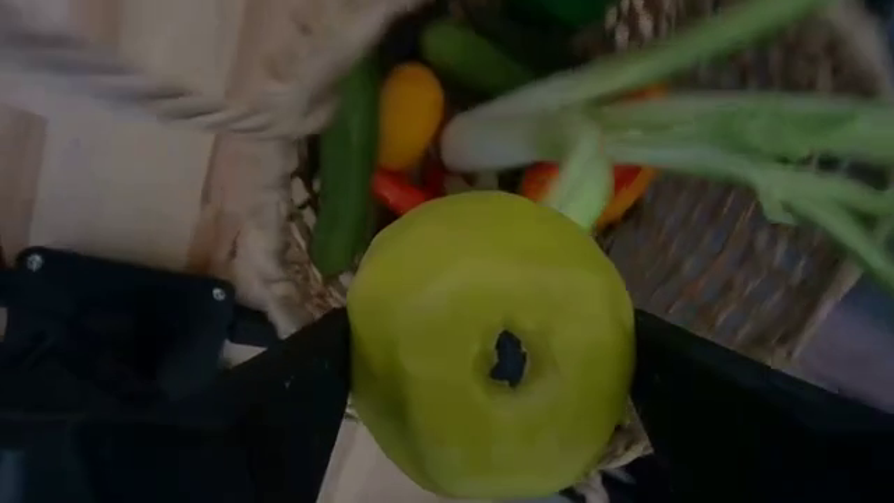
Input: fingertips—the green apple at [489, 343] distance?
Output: About 24 mm straight-line.
